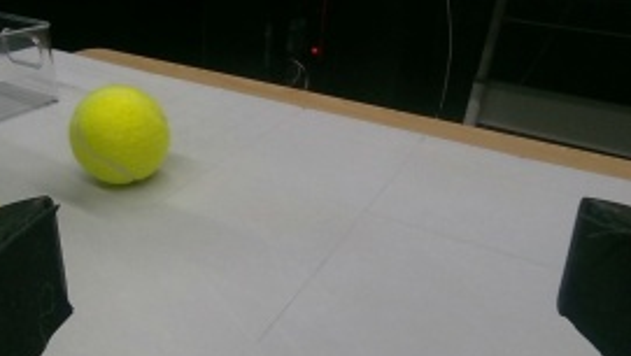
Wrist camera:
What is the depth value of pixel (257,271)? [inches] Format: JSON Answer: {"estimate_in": 11}
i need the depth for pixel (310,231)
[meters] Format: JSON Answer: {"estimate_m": 0.31}
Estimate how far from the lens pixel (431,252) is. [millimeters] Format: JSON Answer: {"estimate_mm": 300}
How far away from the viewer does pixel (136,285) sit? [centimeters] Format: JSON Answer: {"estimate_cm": 25}
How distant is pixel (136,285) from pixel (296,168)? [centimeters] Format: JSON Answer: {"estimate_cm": 16}
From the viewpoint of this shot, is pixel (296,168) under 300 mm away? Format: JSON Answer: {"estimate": false}
